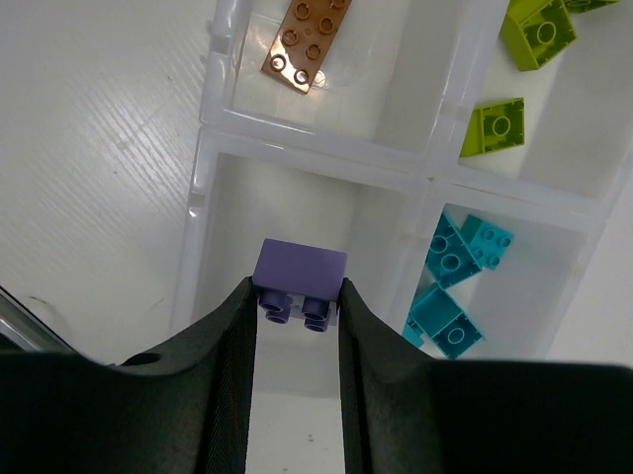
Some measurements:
**camera to the tray at (x=210, y=168) distance pls
Give it in mm. Roughly is fine.**
188

**How far off is the spot at (x=237, y=141) from the teal bricks at (x=450, y=259), in mm? Roughly is fine.**
171

**i need the depth for the teal bricks at (x=450, y=259)
Give it in mm. Roughly is fine.**
275

**At what distance from the camera does the purple brick at (x=301, y=265) appear, in mm? Roughly is fine.**
144

**Say the depth of the spot at (x=89, y=101). Give it in mm. Roughly is fine.**
238

**Figure out whether the spot at (x=237, y=141) or the spot at (x=36, y=155) is nearer the camera.**
spot at (x=237, y=141)

**the depth at the spot at (x=616, y=181), in mm? Roughly is fine.**
226

